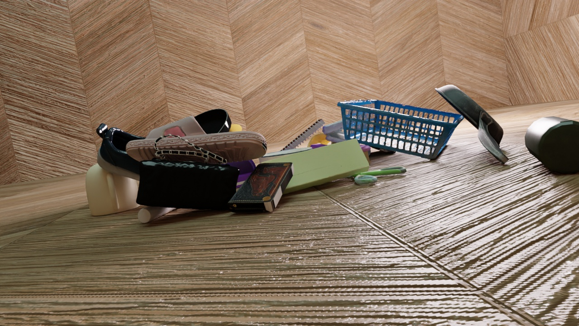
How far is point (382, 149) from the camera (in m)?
1.16
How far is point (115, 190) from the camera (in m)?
0.78
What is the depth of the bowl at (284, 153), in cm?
89.5
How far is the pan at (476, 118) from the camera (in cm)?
84.0
